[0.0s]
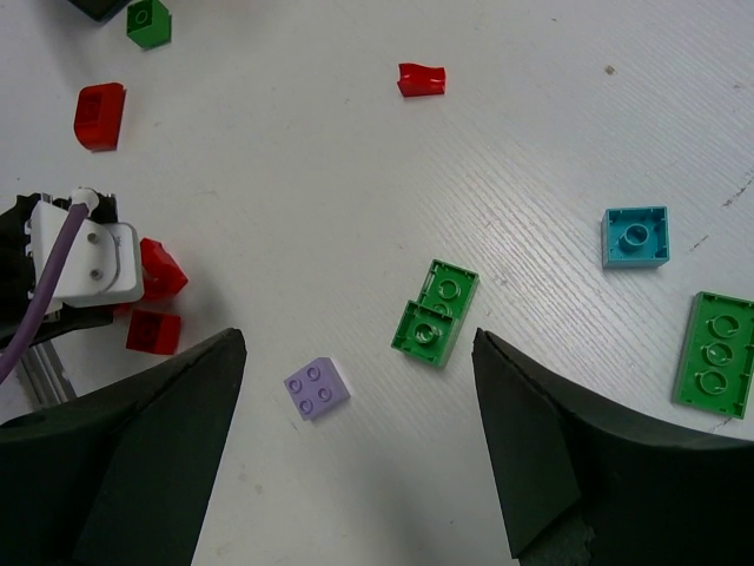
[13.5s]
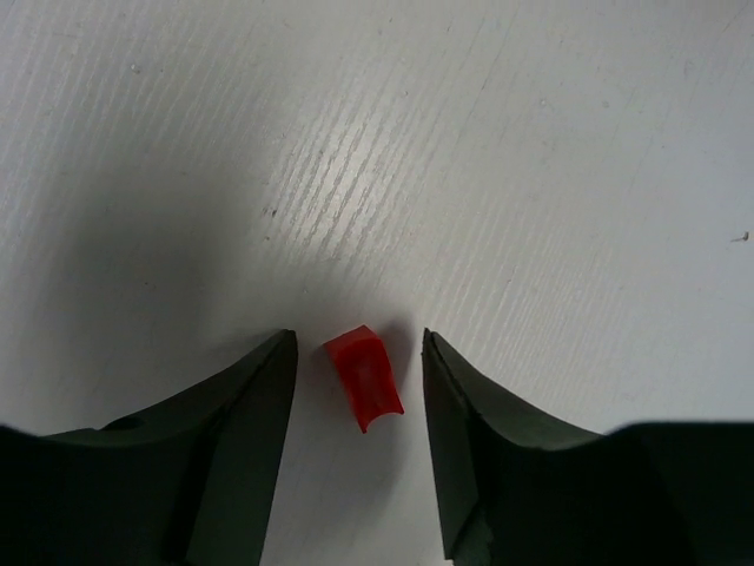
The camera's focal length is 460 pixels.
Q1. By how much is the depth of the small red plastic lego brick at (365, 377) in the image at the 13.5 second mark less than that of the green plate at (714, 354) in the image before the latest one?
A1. 0.10 m

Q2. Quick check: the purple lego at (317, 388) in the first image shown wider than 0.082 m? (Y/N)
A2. N

